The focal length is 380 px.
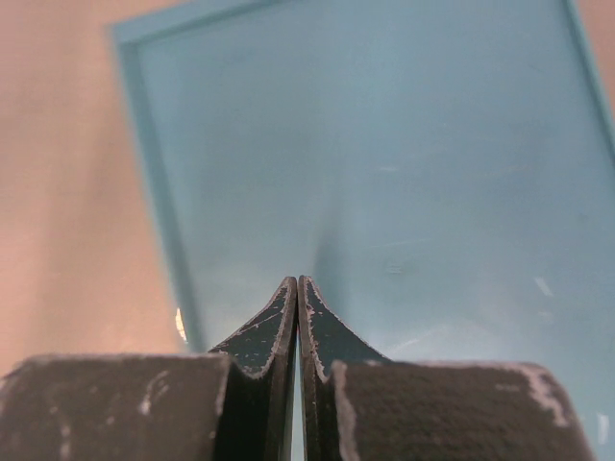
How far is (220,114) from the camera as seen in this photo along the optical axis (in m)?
0.20

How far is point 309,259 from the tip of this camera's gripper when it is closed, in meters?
0.04

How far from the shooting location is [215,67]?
202mm

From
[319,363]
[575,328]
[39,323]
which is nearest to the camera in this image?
[319,363]

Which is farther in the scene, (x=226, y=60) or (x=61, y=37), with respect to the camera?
(x=61, y=37)

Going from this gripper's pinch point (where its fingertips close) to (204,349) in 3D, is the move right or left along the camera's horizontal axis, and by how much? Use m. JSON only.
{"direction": "left", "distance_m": 0.050}

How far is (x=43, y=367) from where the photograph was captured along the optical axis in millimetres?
33

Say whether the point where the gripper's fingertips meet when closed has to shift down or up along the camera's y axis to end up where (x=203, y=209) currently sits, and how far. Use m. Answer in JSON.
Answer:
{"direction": "up", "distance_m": 0.033}

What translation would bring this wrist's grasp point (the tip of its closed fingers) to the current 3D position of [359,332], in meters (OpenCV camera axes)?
(0.030, 0.030, 0.040)

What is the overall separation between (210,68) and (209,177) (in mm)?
59

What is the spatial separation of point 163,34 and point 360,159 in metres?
0.13

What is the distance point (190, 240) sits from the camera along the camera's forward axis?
0.650ft

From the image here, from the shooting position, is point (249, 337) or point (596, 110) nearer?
point (249, 337)

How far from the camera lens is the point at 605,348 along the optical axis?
0.583ft

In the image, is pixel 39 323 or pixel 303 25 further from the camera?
pixel 39 323

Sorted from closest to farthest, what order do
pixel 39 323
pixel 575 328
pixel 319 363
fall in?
pixel 319 363 < pixel 575 328 < pixel 39 323

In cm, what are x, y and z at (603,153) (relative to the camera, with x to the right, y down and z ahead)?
(14.7, -4.0, 18.4)

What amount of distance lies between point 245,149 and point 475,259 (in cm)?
13.0

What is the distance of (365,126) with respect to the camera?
0.19 meters

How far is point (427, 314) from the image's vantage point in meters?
0.19

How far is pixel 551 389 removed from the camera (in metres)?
0.03

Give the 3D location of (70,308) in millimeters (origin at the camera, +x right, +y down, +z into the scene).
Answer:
(-232, 73, 364)

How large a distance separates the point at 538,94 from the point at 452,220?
7.8 centimetres

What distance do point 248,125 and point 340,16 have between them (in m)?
0.08

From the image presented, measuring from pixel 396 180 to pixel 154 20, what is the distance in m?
0.16

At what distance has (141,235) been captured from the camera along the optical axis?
36.1cm

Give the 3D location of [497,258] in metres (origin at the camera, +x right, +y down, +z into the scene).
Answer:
(0.094, 0.012, 0.185)
